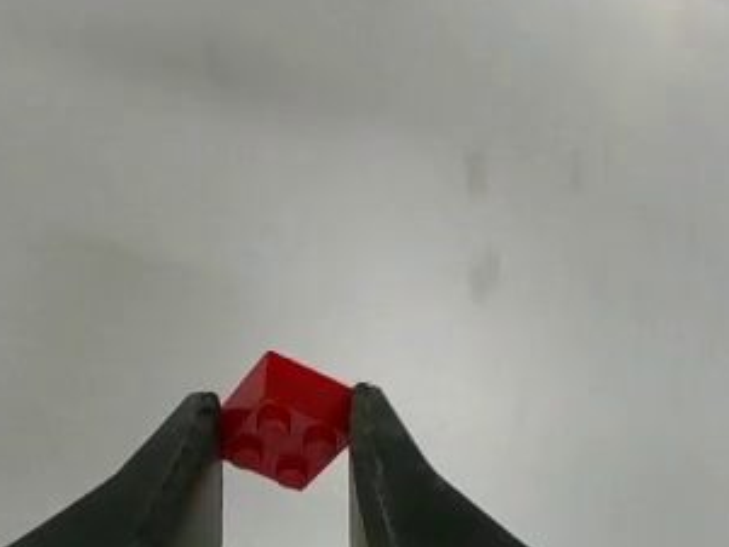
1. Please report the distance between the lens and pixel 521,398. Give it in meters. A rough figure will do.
around 0.26 m
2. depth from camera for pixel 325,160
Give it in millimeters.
around 239 mm
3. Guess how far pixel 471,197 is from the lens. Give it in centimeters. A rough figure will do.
around 24 cm
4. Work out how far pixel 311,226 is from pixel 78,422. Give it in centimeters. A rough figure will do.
around 9 cm
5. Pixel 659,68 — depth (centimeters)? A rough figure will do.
around 23 cm
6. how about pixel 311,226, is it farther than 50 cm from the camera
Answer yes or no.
no
